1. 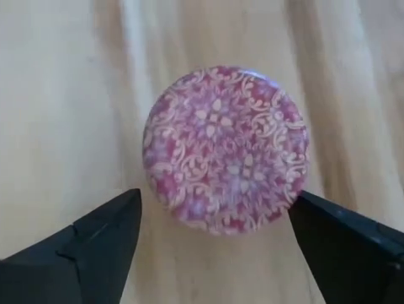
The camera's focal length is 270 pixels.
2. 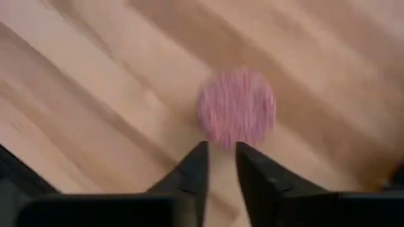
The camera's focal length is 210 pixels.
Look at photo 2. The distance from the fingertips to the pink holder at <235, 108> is 47 mm.
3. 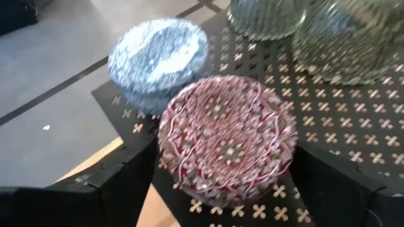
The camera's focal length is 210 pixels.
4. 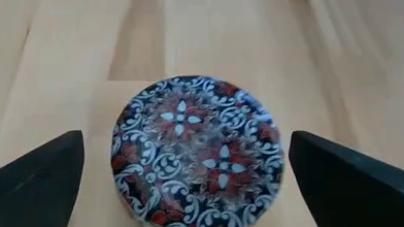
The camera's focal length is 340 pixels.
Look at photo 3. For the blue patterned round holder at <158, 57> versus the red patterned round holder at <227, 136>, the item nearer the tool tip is the red patterned round holder.
